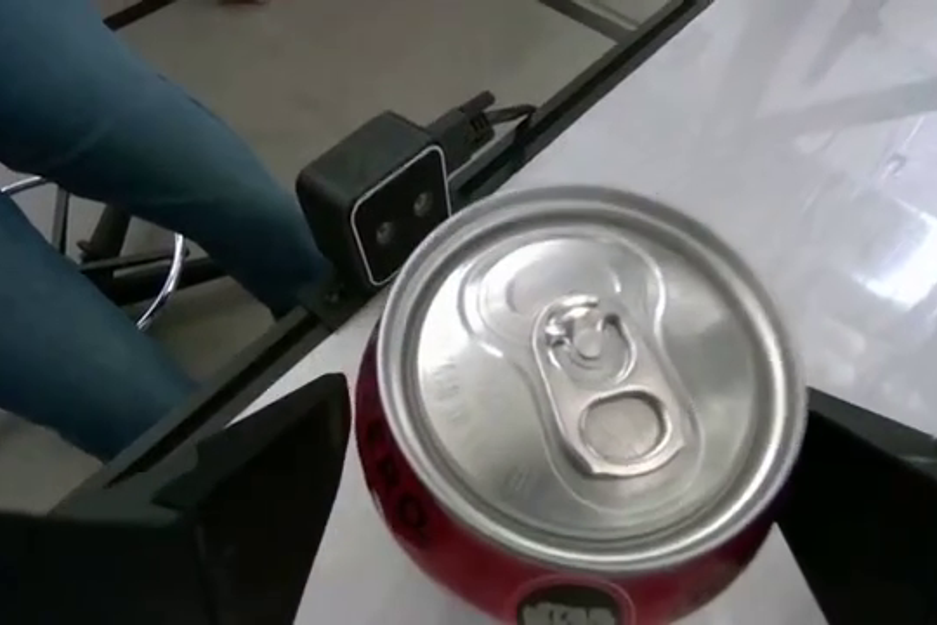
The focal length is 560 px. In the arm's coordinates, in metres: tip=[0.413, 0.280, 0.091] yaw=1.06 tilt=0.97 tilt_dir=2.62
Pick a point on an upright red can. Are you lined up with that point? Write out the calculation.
Upright red can: at (585, 400)
Spot straight below the gripper: (540, 405)
Error right in the image ~ 0.002 m
Error up in the image ~ -0.012 m
Image right, in the arm's axes = (cos(yaw), sin(yaw)) = (cos(1.06), sin(1.06)) = (0.489, 0.872)
Image up, in the arm's axes = (-sin(yaw), cos(yaw)) = (-0.872, 0.489)
Move = error right * image right + error up * image up = 0.002 * (0.489, 0.872) + (-0.012) * (-0.872, 0.489) = (0.011, -0.004) m
Goal = tip + move = (0.413, 0.280) + (0.011, -0.004) = (0.424, 0.276) m
Distance to move = sqrt(0.011**2 + (-0.004)**2) = 0.012 m
Lined up (within 0.02 m)? 0.012 < 0.02, so yes
